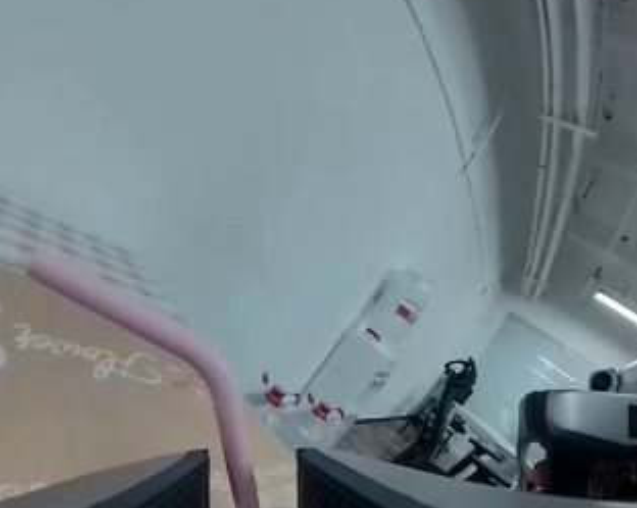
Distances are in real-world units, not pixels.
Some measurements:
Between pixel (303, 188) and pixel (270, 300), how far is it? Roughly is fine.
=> 17in
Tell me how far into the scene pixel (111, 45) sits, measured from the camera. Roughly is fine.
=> 20in
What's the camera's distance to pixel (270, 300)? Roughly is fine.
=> 46in
